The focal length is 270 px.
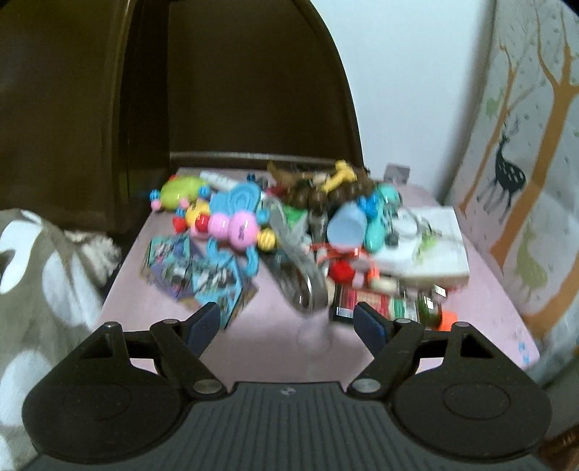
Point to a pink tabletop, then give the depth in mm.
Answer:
(267,337), 207 mm

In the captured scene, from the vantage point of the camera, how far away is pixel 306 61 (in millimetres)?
326

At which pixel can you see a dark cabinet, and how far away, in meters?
(235, 91), 0.349 meters

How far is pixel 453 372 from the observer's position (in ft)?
0.189

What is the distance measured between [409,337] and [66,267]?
1.026 ft

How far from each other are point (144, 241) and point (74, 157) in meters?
0.134

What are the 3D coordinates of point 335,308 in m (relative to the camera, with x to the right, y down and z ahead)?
(0.041, 0.055, 0.218)

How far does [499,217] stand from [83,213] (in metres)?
0.541

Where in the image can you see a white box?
[431,250]

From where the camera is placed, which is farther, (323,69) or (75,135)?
(323,69)

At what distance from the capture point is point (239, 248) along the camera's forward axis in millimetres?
245

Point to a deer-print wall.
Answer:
(525,163)

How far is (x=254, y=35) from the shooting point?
11.63 inches

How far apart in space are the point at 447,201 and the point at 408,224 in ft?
0.974

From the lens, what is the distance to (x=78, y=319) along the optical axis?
0.221 metres

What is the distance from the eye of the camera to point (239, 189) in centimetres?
25.0

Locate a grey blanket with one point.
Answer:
[32,289]

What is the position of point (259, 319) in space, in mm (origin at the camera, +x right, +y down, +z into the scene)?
(-23, 64, 219)

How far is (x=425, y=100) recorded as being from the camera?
0.388 meters

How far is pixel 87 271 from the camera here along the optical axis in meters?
0.248

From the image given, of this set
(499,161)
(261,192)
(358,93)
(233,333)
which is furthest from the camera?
(358,93)

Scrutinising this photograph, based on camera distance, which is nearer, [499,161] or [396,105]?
[499,161]
